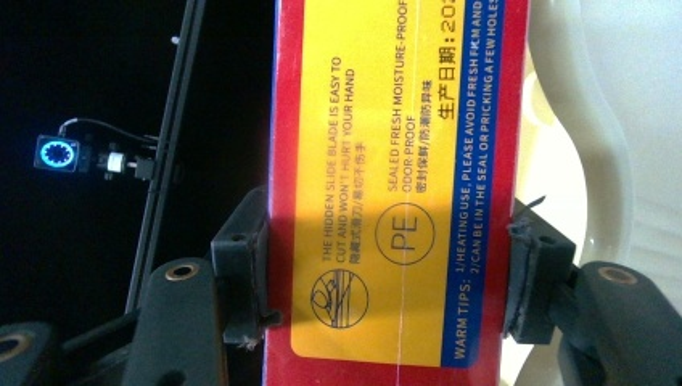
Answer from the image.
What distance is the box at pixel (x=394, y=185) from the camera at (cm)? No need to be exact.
8 centimeters

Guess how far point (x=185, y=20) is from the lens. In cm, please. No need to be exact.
78 centimeters

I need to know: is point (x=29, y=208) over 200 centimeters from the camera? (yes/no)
no

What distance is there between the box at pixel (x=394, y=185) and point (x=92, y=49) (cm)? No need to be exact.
92 centimeters

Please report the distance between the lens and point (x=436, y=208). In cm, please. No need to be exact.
8 centimeters

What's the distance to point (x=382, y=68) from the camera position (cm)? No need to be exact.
7 centimeters

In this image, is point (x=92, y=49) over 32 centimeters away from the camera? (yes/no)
yes

